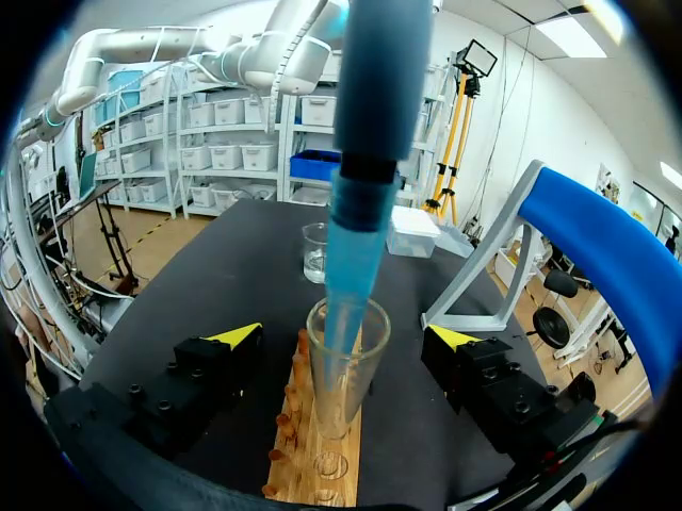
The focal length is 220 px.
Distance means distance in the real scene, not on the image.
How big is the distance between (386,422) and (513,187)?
9.499 ft

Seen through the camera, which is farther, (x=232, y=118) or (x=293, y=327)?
(x=232, y=118)

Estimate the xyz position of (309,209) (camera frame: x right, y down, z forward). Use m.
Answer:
(-0.102, -0.113, 0.627)

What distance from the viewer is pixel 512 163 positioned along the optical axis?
194.0 cm

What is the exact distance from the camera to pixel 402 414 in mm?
195

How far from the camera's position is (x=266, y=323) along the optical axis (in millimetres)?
286

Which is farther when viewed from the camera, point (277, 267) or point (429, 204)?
point (429, 204)

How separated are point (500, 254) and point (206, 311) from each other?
7.618 ft

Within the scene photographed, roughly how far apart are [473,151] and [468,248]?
6.810 feet

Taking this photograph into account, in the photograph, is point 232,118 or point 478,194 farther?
point 478,194

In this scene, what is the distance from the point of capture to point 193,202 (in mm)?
2038

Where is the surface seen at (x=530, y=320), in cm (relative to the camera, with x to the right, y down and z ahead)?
(153.8, 60.1, 132.9)

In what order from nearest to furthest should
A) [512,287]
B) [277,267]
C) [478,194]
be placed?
[512,287] → [277,267] → [478,194]

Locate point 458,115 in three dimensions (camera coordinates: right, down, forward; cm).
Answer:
(78.9, -93.2, 122.0)

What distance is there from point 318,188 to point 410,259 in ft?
6.017

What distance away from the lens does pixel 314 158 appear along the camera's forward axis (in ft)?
6.678

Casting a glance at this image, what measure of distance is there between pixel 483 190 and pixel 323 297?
2487mm

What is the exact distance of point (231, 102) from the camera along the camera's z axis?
1427 millimetres

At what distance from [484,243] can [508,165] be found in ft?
8.575

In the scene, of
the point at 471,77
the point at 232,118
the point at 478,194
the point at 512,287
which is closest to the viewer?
the point at 512,287

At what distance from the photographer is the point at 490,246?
0.229 meters

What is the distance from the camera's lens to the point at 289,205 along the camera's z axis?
0.631 metres

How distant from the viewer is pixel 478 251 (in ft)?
0.802
